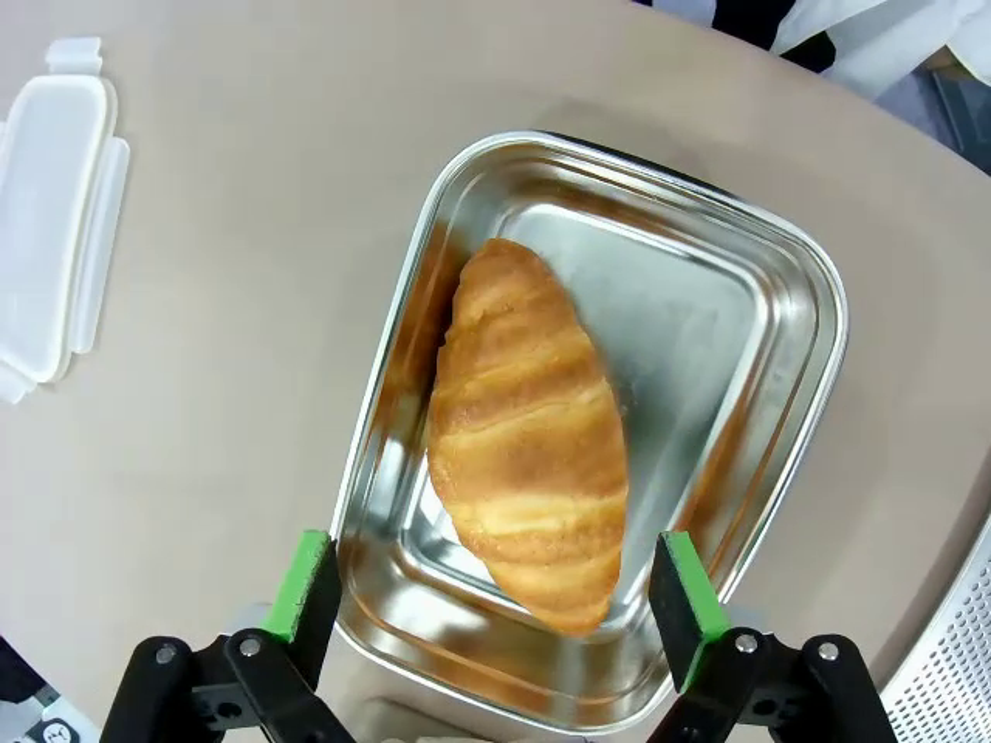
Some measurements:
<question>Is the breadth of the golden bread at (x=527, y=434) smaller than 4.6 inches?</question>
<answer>yes</answer>
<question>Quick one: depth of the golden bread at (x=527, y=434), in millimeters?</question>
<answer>170 millimeters, roughly.</answer>
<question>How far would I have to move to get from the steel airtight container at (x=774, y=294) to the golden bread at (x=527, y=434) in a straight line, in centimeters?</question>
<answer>They're about 10.1 centimeters apart.</answer>
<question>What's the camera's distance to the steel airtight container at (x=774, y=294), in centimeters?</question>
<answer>Maybe 18.0 centimeters.</answer>
